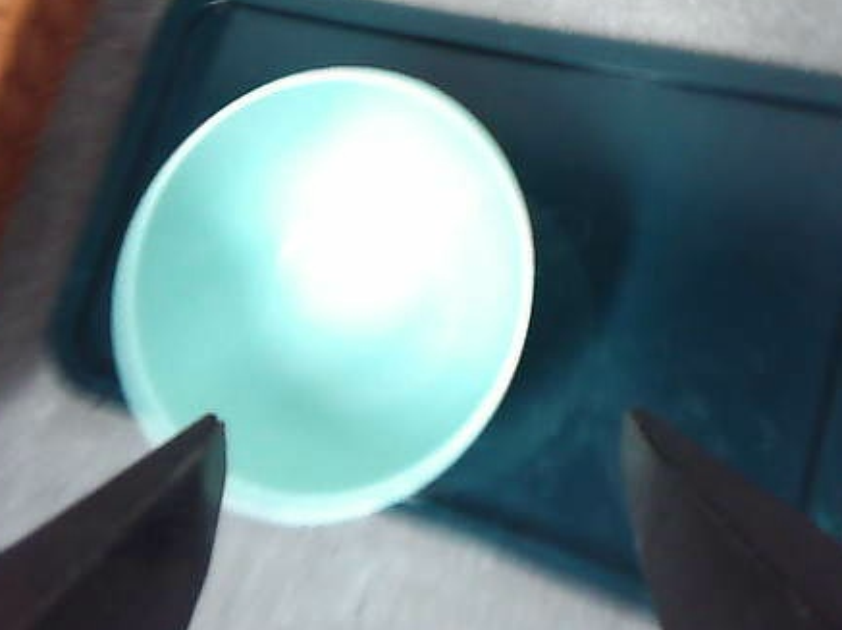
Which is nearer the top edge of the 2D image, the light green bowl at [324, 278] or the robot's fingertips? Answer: The light green bowl at [324, 278]
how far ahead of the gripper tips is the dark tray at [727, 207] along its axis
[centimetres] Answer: 14 centimeters
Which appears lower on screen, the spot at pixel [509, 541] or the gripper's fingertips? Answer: The spot at pixel [509, 541]
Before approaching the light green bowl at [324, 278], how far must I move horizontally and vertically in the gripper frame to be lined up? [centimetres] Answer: Left by 3 centimeters; down by 5 centimeters
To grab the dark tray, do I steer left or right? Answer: Right
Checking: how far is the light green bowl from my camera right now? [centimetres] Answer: 29 centimeters
